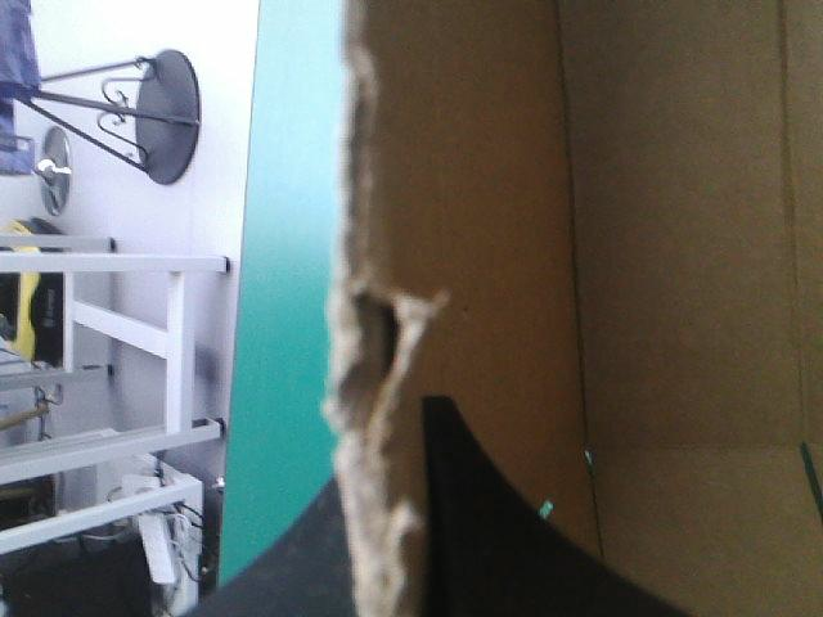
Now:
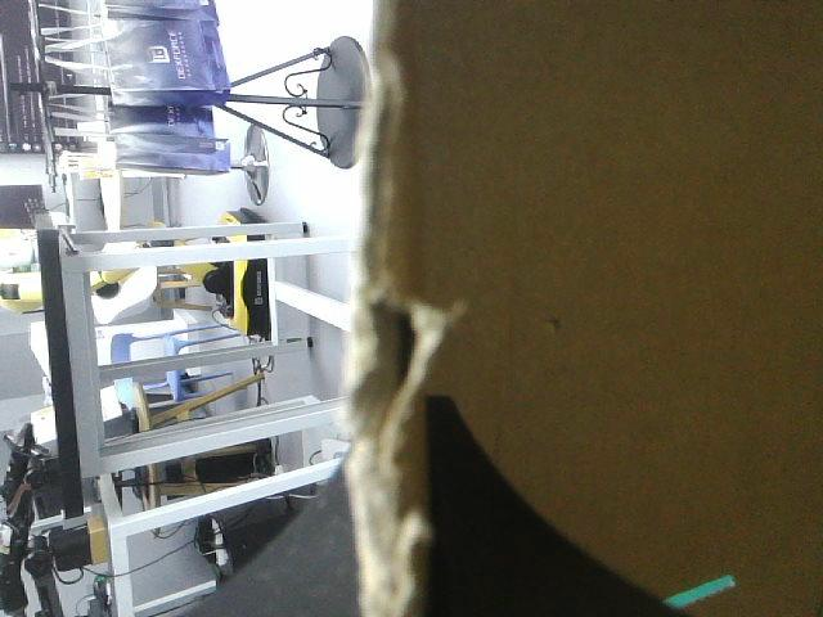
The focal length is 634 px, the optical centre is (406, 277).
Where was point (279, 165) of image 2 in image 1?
[85, 174]
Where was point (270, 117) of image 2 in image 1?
[83, 121]
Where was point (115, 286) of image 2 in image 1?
out of view
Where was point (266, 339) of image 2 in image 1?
[56, 366]
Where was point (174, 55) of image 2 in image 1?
out of view
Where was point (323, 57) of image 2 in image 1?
[146, 67]
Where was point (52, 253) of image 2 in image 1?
out of view
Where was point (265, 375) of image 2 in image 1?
[50, 408]
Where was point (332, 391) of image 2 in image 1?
[133, 423]
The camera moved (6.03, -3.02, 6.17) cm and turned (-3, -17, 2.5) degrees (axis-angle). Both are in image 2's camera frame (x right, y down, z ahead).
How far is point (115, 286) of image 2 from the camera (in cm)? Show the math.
In image 1: out of view, so can't triangulate
Depth by eye ≈ 347.4 cm
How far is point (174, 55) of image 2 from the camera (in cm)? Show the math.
In image 1: out of view, so can't triangulate
Depth by eye ≈ 215.8 cm
